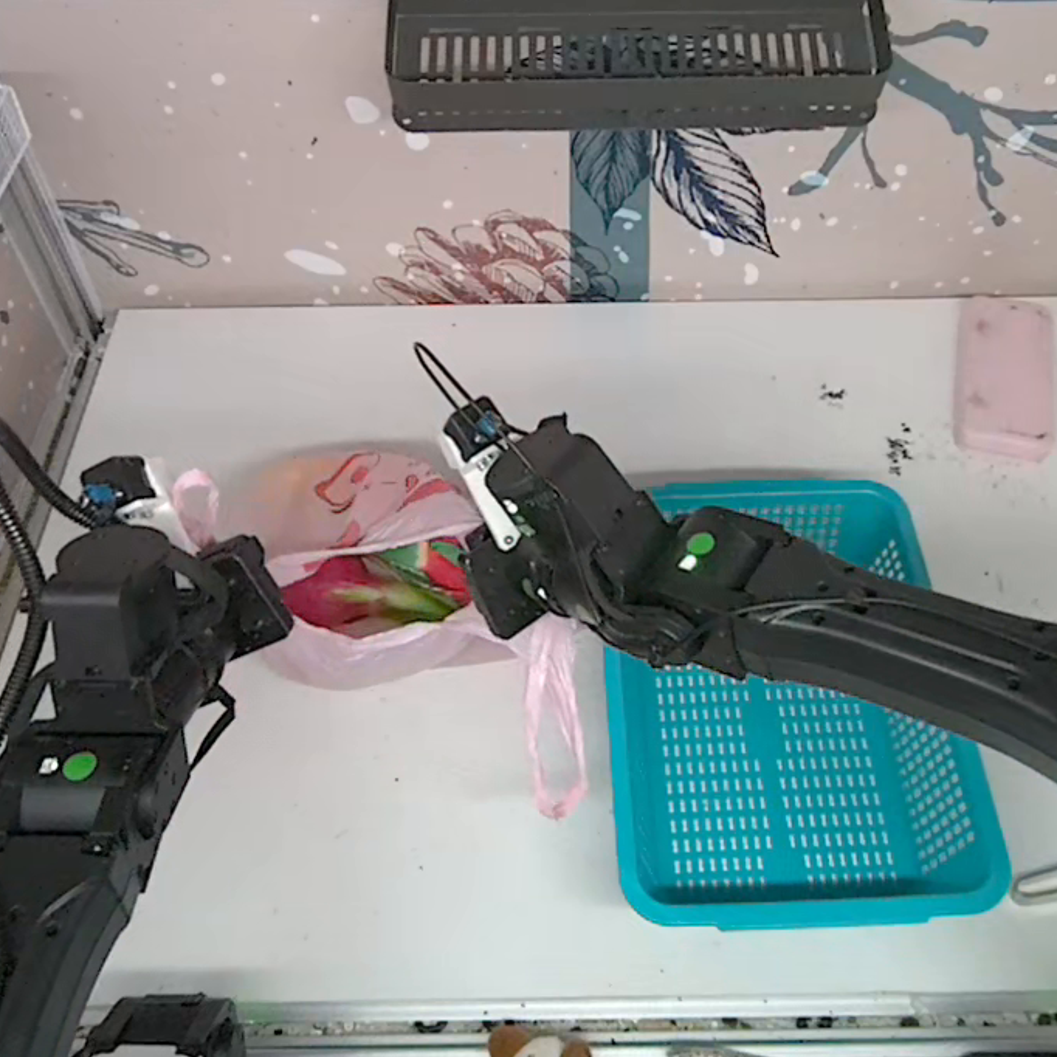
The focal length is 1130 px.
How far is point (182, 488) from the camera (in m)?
0.69
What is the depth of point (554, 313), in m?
1.28
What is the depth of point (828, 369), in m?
1.20
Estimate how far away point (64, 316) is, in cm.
125.0
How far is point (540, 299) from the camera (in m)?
1.30
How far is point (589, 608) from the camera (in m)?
0.65
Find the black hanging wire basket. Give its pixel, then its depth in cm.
(468, 53), 97.3 cm
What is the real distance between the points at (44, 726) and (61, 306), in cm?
76.3
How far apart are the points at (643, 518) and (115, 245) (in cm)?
83.6
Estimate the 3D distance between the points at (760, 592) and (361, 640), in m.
0.34
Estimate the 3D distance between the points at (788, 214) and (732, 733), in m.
0.57
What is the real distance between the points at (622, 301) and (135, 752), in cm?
84.1
